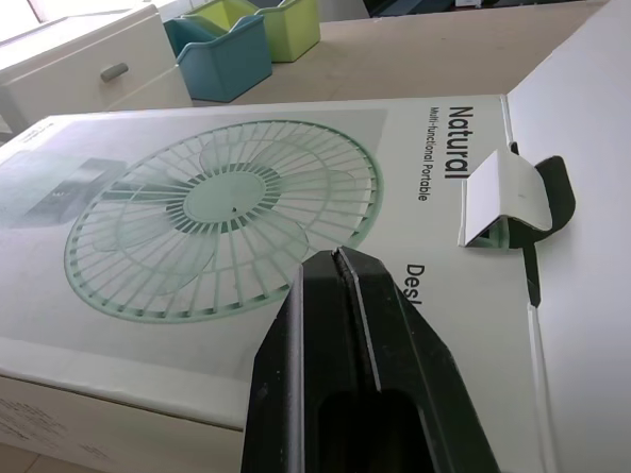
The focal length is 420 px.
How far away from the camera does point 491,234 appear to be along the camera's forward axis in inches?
4.58

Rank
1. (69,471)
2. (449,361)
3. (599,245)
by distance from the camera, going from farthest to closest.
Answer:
(69,471) > (599,245) > (449,361)

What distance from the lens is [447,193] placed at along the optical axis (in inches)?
5.26

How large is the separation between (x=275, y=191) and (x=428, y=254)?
0.192 feet

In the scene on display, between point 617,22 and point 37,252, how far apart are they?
0.660 ft

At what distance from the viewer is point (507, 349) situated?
0.090m

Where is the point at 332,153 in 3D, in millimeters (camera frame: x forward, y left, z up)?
(159, -7, 32)

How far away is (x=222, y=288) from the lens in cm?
11.4

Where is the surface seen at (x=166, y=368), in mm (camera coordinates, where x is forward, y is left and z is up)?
(99, 35, -31)

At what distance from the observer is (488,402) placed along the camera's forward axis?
0.272 feet

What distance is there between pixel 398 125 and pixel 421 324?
11.7 cm

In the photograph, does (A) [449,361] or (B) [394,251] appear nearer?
(A) [449,361]

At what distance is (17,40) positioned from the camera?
1.179ft

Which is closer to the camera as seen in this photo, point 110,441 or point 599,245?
point 599,245

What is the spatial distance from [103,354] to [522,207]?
115mm

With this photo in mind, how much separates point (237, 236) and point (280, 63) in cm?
44.7

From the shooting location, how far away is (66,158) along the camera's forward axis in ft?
0.629

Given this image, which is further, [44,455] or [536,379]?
[44,455]

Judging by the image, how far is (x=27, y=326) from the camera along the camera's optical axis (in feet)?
0.380

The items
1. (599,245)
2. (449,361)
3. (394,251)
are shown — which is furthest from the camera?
(394,251)

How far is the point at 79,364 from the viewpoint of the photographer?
104 mm

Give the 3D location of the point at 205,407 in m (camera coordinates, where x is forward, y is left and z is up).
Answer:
(0.092, 0.024, -0.038)

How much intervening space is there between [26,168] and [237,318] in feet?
0.498
